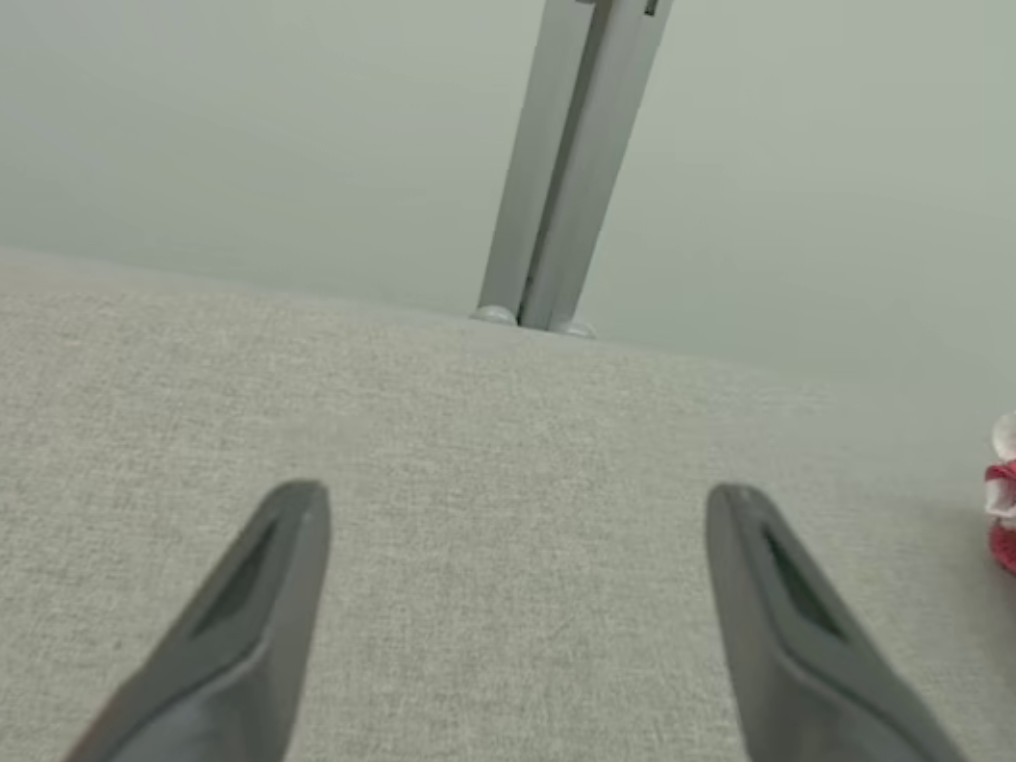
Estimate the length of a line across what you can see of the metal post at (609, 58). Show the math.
True size ≈ 8.0 cm
Opposite edges: (537, 41), (650, 69)
Apparent size = √((650 − 537)² + (69 − 41)²) = 116 px
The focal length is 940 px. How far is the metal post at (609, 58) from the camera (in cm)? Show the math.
Distance = focal length × true size / apparent size = 940 × 8.0 / 116 = 64.8 cm
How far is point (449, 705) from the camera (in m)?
0.22
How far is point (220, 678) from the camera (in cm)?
7.7
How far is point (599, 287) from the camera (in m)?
0.72
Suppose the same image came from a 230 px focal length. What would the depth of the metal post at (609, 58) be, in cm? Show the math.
Distance = focal length × true size / apparent size = 230 × 8.0 / 116 = 15.9 cm
